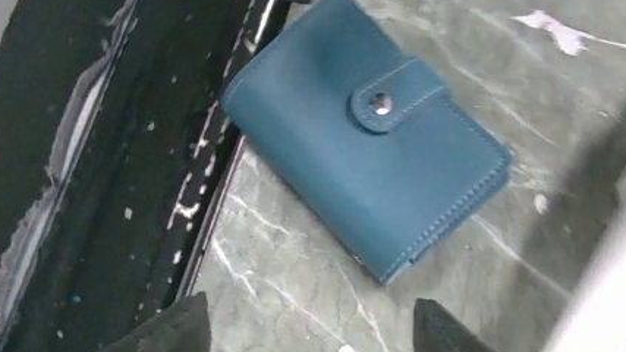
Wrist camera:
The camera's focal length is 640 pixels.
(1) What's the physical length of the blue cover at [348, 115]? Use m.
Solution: 0.107 m
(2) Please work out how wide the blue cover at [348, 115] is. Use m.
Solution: 0.074 m
